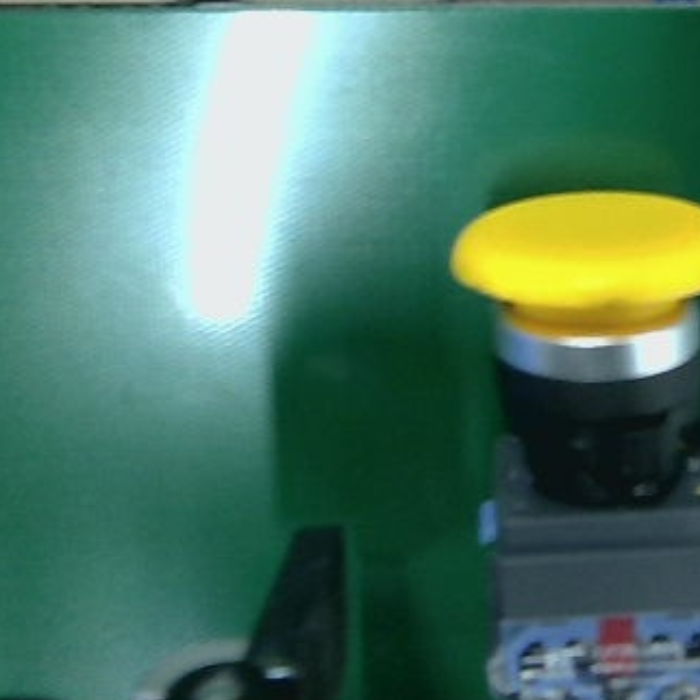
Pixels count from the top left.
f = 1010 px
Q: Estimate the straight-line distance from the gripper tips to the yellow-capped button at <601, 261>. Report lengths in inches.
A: 2.1 in.
